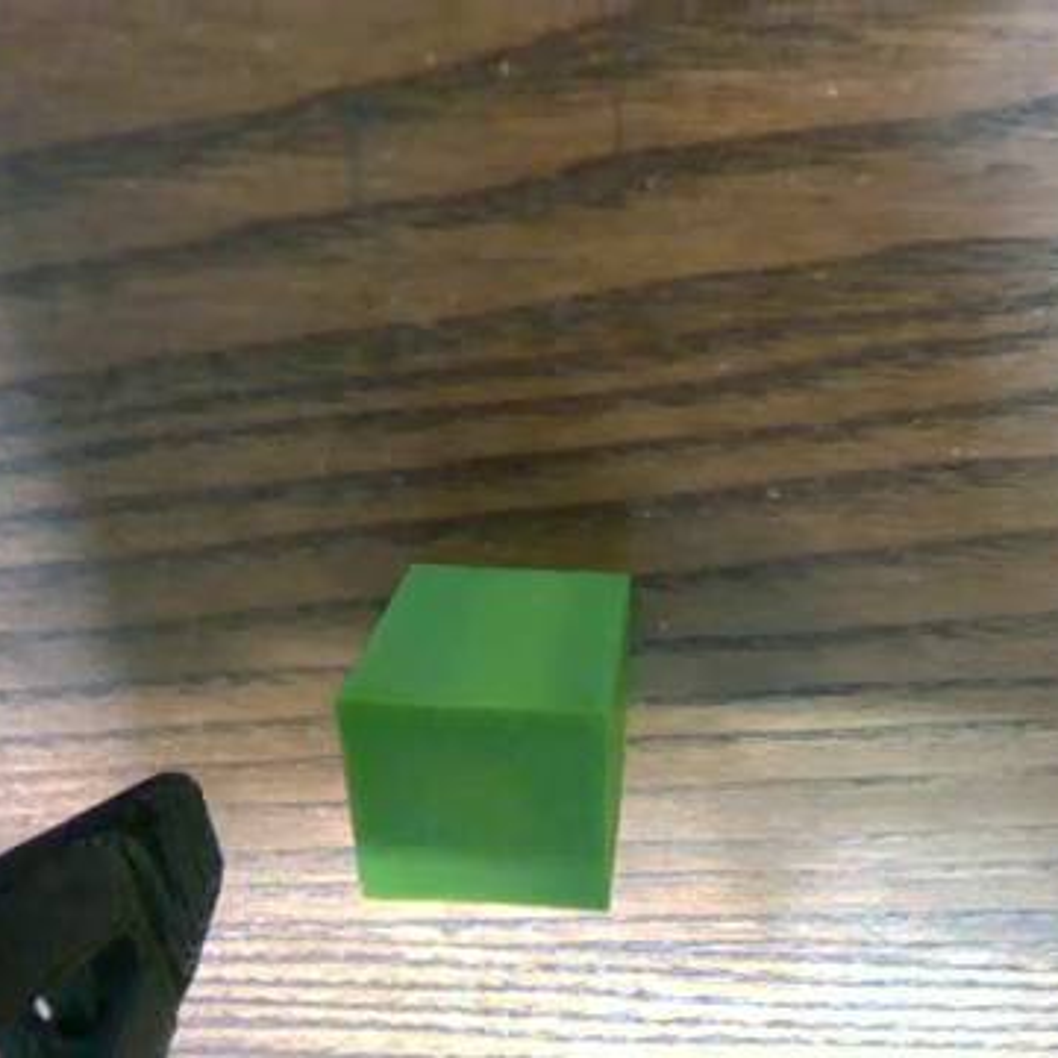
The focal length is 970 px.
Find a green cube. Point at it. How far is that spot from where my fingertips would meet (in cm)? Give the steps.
Where the fingertips would meet: pixel (671, 835), depth: about 9.9 cm
Green cube: pixel (486, 733), depth: about 8.8 cm
Forward = object depth - fingertip depth = 8.8 - 9.9 = -1.1 cm
Right of the fingertips: about -1.7 cm
Down from the fingertips: about -1.3 cm
Total distance = sqrt(forward^2 + right^2 + down^2) = sqrt((-1.1)^2 + (-1.7)^2 + (-1.3)^2) = 2.4 cm
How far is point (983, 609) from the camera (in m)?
0.112
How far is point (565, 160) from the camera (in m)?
0.091
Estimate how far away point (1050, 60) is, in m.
0.086
